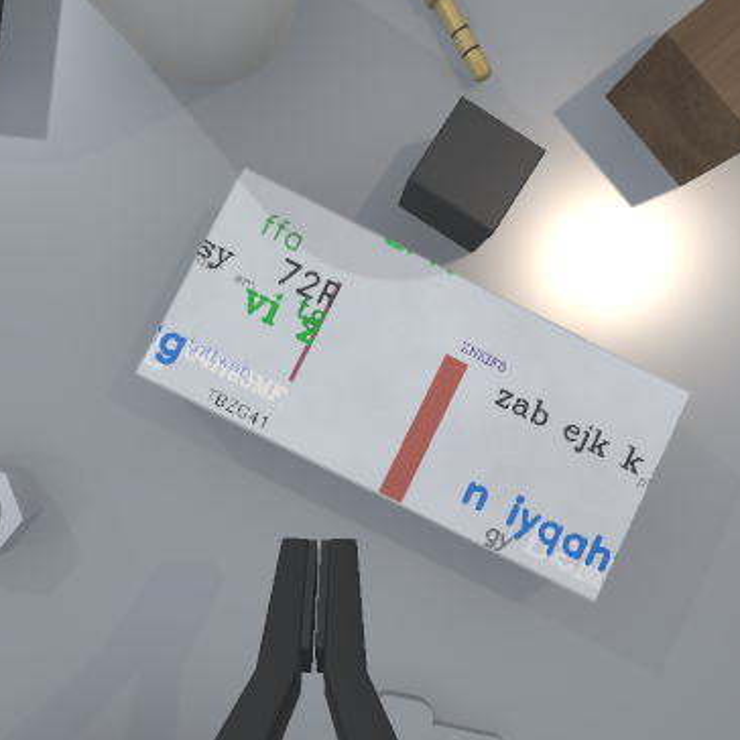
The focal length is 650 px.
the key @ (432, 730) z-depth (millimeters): 208
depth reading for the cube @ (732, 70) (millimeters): 182
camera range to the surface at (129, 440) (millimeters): 207
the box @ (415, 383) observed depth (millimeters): 185
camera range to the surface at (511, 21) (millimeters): 220
